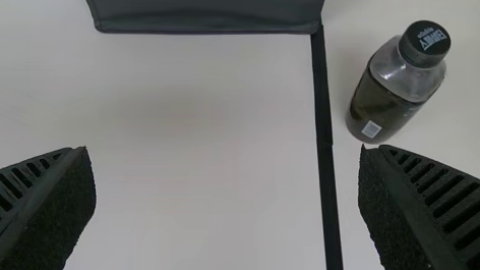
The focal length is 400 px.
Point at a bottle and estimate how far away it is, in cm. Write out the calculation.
Location: (386, 98)
Opposite edges: (371, 57), (423, 104)
Size in the image = √((423 - 371)² + (104 - 57)²) = 70 px
True size ≈ 6.5 cm
Distance from the camera = focal length · true size / size in the image = 400 · 6.5 / 70 = 37.1 cm
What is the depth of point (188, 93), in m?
0.494
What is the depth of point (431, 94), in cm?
37.1
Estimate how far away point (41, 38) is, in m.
0.519
